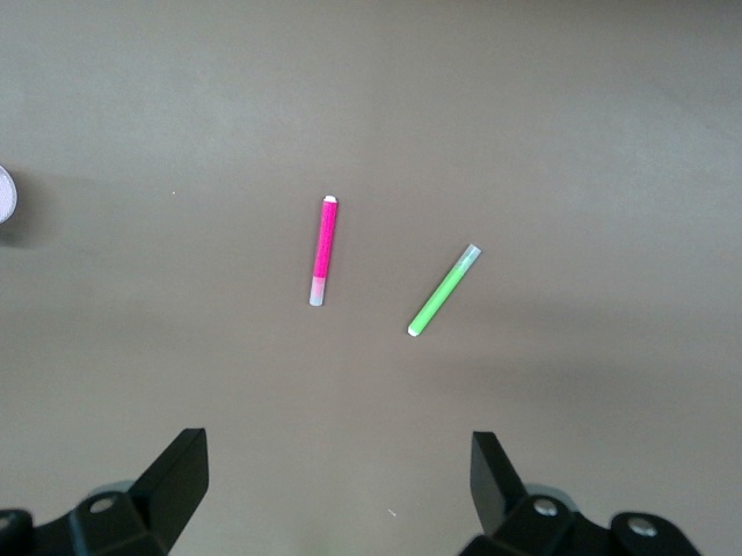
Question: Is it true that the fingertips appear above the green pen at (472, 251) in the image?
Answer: no

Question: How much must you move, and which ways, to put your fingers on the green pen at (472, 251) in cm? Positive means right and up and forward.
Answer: 13.1, 4.9, 37.8

